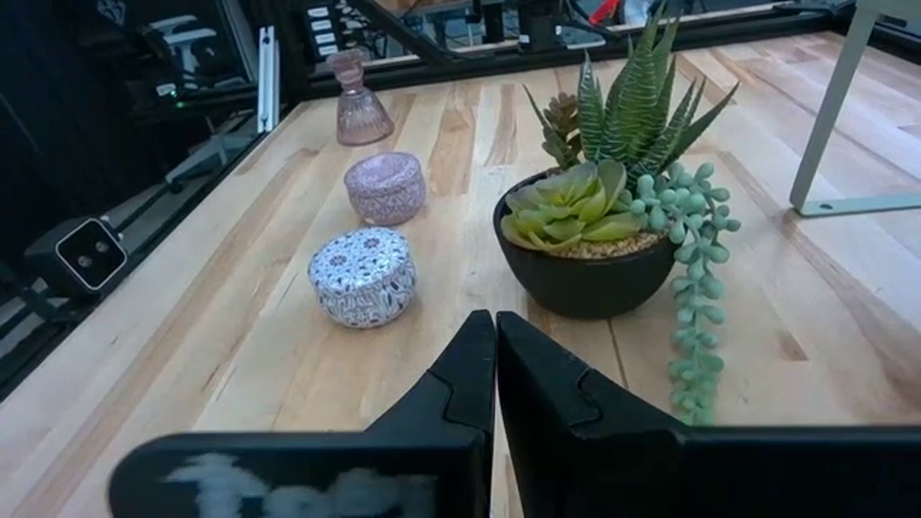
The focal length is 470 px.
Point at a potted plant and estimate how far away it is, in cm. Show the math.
Position in the image: (615, 215)
Edges: (504, 196), (740, 225)
Apparent size = sqrt((740 - 504)^2 + (225 - 196)^2) = 238 px
Real size ≈ 11.8 cm
Distance = focal length * real size / apparent size = 470 * 11.8 / 238 = 23.3 cm
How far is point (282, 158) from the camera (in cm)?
52.8
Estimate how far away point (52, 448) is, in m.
0.25
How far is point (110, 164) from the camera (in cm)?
232.0
